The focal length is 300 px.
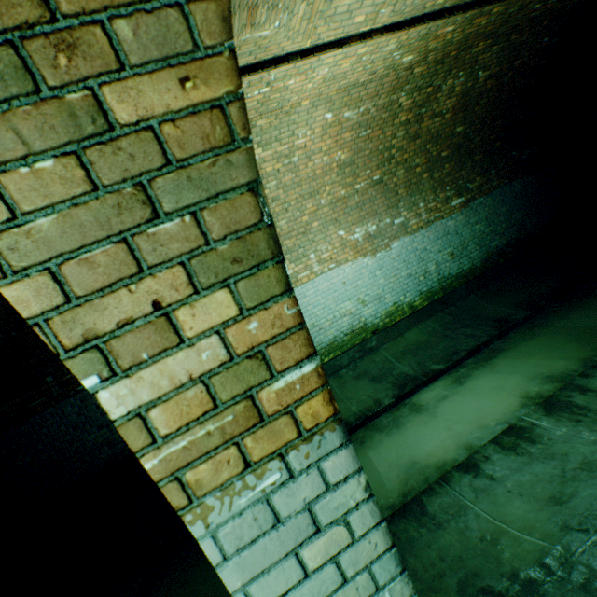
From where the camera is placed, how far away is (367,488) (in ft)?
2.86

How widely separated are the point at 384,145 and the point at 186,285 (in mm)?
6200

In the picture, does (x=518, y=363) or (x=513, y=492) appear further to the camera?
(x=518, y=363)

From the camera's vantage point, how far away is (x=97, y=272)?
25.4 inches

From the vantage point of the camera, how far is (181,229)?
0.68m

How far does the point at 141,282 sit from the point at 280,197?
199 inches

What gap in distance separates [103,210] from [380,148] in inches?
243

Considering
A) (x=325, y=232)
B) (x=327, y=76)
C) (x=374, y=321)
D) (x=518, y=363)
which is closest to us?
(x=327, y=76)

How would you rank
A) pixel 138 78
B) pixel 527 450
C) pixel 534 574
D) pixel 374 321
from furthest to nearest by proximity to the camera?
pixel 374 321 > pixel 527 450 > pixel 534 574 > pixel 138 78

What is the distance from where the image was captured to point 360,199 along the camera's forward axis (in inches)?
241

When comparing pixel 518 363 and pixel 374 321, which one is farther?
pixel 374 321

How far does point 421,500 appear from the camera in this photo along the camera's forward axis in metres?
3.00

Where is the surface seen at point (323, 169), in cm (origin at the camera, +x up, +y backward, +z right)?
(237, -548, 45)

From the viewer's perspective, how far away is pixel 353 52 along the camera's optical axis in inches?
137

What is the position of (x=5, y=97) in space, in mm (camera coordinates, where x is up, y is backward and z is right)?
(369, -548, -538)

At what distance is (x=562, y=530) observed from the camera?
1999 mm

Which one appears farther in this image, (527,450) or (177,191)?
(527,450)

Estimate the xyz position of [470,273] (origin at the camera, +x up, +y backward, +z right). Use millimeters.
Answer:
(584, -7055, 4067)

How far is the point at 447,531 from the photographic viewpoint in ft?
8.45

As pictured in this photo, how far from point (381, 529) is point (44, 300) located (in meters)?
1.07

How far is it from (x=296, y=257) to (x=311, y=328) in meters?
1.46

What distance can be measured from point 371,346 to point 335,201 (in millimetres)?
3063

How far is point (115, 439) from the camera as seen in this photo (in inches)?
204
